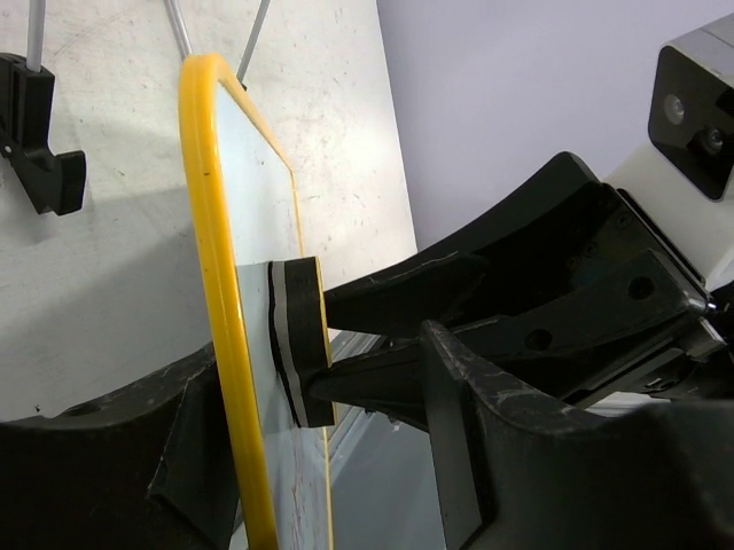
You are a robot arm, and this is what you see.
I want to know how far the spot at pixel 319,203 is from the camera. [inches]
19.7 inches
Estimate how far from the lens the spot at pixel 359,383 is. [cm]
16.0 centimeters
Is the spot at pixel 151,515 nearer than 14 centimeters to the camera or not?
yes
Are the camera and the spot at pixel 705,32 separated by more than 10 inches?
no
